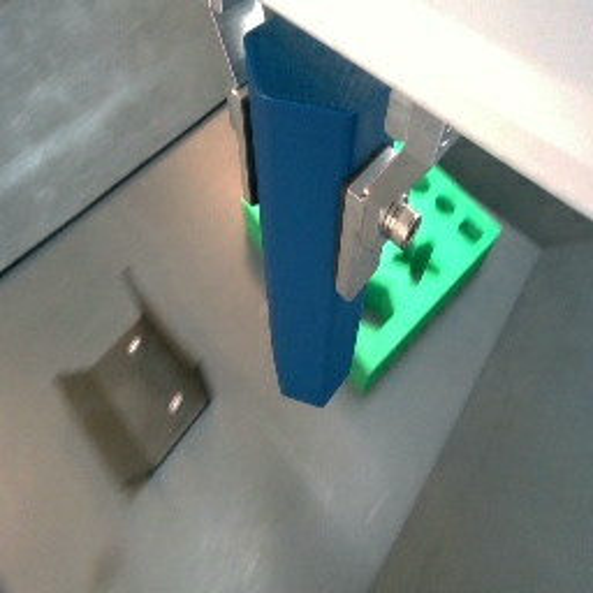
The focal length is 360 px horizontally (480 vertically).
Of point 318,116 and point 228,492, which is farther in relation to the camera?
point 228,492

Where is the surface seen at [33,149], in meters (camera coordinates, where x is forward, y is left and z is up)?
(0.470, 0.337, 0.145)

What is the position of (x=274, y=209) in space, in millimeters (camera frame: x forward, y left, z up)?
(127, 5, 23)

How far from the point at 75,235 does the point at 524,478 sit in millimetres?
556

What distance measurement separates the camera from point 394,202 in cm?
11.1

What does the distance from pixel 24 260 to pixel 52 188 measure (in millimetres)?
80

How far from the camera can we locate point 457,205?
17.98 inches

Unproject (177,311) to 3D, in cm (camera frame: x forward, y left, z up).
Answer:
(44.3, 13.8, -1.4)

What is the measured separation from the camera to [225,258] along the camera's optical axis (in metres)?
0.48

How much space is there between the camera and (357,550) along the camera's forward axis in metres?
0.34

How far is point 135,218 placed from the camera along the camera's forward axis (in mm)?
503

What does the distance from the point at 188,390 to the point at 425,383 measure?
0.27 m

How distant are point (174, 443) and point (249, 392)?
3.40 inches

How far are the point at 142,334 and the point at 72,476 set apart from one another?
12.7 centimetres

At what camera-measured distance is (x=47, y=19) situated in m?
0.47

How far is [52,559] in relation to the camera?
1.089 feet

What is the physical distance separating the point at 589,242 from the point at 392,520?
0.36m

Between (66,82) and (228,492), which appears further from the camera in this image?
(66,82)

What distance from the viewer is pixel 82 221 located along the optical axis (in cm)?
50.0

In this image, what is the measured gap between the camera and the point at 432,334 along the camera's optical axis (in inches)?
17.17

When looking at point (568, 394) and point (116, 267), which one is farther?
point (116, 267)

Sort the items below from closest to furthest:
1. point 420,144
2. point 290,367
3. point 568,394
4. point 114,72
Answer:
point 420,144
point 290,367
point 568,394
point 114,72

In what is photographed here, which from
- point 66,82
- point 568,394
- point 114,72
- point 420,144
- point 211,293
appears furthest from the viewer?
point 114,72
